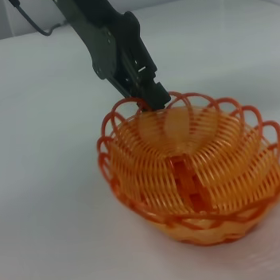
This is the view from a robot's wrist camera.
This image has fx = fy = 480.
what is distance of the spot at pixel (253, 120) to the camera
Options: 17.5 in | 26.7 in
17.5 in
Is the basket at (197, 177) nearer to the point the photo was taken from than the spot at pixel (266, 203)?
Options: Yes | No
No
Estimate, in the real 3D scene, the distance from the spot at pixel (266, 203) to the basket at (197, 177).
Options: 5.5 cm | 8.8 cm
8.8 cm
